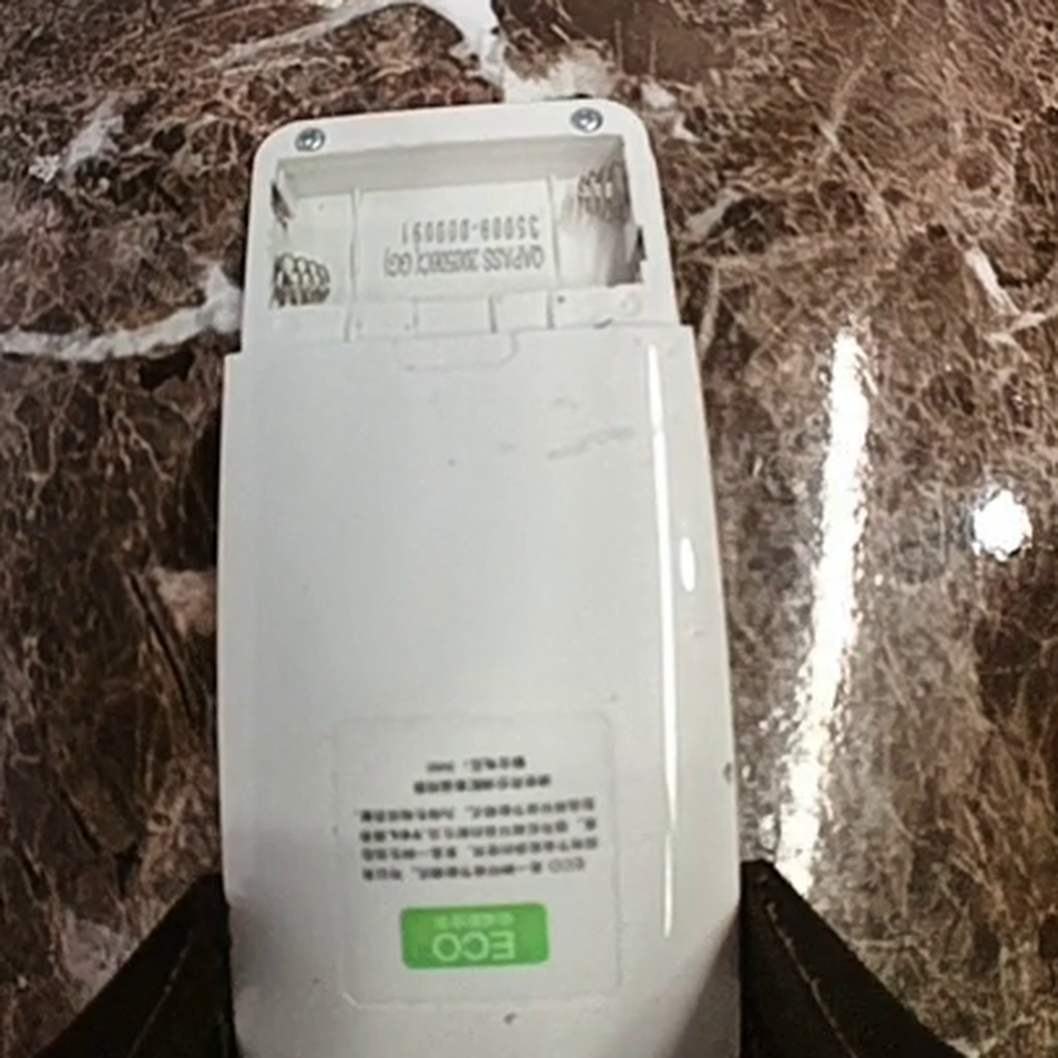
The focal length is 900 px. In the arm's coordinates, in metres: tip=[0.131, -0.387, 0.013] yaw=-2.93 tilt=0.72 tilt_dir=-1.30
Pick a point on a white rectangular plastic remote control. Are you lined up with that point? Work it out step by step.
White rectangular plastic remote control: pixel (479, 811)
Going straight down, the gripper lands at: (487, 917)
Gap right in the image ≈ 0.000 m
Gap up in the image ≈ 0.014 m
Image right, in the arm's axes = (cos(yaw), sin(yaw)) = (cos(-2.93), sin(-2.93)) = (-0.978, -0.210)
Image up, in the arm's axes = (-sin(yaw), cos(yaw)) = (0.210, -0.978)
Move = gap right × image right + gap up × image up = 0.000 × (-0.978, -0.210) + 0.014 × (0.210, -0.978) = (0.003, -0.014) m
New position = tip + move = (0.131, -0.387) + (0.003, -0.014) = (0.134, -0.401) m
Distance to move = √(0.003² + (-0.014)²) = 0.014 m
Lined up (within 0.02 m)? 0.014 < 0.02, so yes
